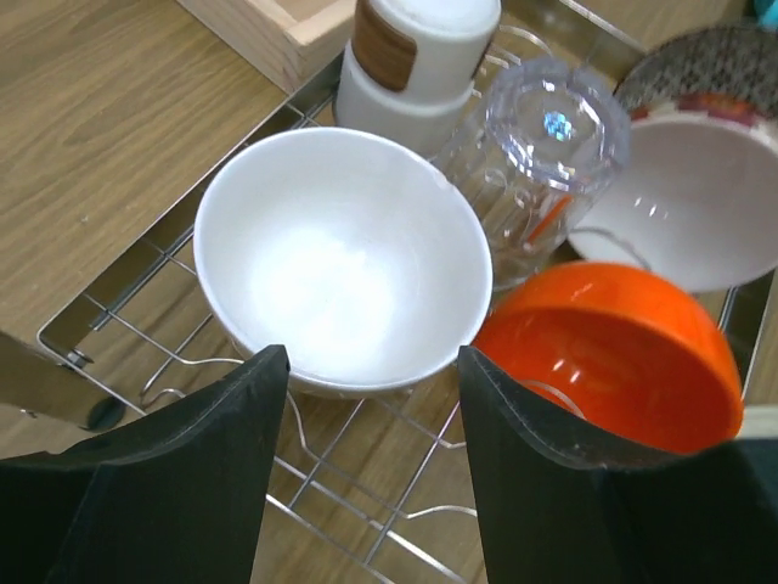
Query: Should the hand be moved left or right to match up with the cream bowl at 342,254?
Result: Left.
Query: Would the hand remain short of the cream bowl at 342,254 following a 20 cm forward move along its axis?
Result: No.
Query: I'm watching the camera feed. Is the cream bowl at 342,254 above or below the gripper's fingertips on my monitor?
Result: Above.
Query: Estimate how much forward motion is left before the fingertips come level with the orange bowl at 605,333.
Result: 5.0 cm.
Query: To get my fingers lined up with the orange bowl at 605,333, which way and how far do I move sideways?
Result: 10.8 cm to the right.
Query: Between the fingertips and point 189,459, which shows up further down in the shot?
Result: Point 189,459.
